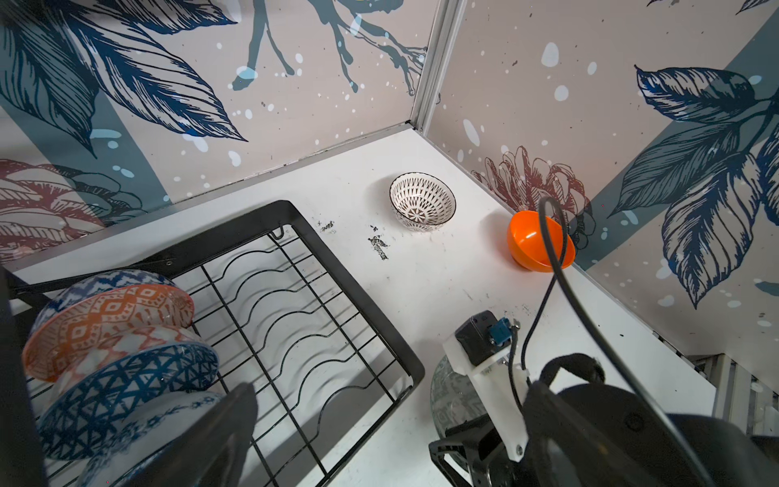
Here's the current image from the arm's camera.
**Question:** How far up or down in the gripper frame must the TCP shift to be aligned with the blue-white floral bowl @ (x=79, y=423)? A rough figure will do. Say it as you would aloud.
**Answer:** Down: twelve centimetres

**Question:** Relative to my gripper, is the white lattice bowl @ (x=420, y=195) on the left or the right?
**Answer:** Right

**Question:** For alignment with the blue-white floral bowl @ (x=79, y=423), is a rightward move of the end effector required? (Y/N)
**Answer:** N

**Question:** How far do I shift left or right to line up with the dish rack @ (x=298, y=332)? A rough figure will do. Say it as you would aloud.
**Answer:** Left: eleven centimetres

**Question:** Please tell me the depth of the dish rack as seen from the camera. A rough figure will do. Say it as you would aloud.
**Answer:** Thirty-four centimetres

